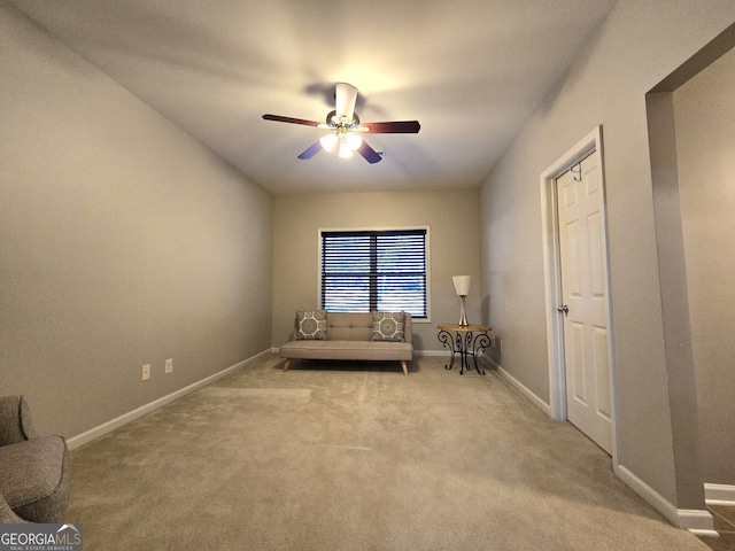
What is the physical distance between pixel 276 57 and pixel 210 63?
1.57 ft

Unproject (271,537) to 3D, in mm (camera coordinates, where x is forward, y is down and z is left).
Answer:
(1214, 1076, 393)

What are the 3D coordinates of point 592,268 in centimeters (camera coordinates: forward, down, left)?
(201, -5, -152)

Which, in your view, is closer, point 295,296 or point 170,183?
point 170,183

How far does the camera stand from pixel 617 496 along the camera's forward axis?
4.79 feet

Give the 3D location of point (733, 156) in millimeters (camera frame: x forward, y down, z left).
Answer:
(1536, -617, -1897)

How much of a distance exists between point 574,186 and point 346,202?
10.9 feet

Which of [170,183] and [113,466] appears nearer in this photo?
[113,466]

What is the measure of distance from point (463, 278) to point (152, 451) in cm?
352

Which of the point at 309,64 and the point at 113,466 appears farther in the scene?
the point at 309,64

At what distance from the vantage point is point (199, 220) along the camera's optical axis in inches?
124

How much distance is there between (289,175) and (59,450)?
361cm

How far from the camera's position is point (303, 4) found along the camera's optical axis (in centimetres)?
165

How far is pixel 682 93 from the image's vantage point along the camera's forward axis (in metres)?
1.58

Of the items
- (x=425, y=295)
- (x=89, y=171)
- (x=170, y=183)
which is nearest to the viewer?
(x=89, y=171)

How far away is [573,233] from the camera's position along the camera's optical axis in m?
2.22

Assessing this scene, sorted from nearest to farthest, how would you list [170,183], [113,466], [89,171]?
[113,466], [89,171], [170,183]

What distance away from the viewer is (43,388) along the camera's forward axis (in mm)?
1755

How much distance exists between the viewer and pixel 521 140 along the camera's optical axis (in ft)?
9.70

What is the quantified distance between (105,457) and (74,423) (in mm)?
351

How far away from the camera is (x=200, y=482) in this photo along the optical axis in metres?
1.56

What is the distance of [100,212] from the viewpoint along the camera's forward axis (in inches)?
82.4

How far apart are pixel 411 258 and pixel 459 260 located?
0.76 meters
